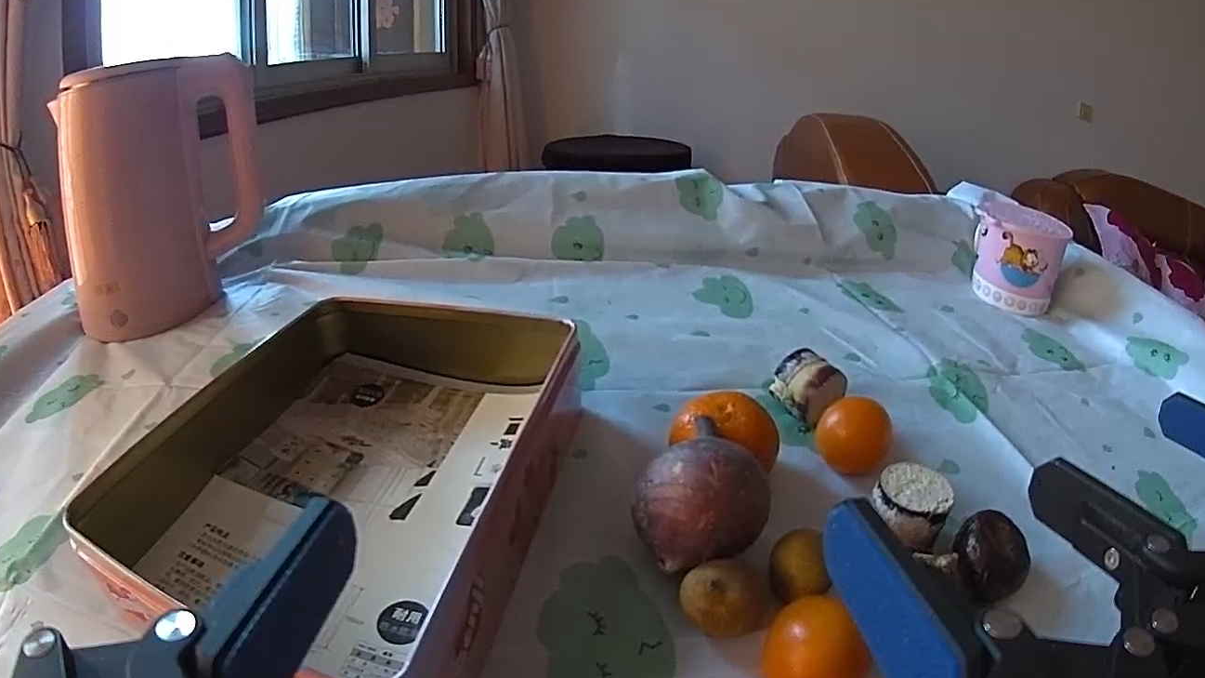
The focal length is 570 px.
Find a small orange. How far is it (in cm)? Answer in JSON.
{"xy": [740, 420], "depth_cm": 22.2}
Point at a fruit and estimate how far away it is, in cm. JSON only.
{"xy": [818, 659], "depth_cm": 13.0}
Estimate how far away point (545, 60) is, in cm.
245.5
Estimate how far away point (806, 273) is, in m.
0.46
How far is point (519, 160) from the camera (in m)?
2.42
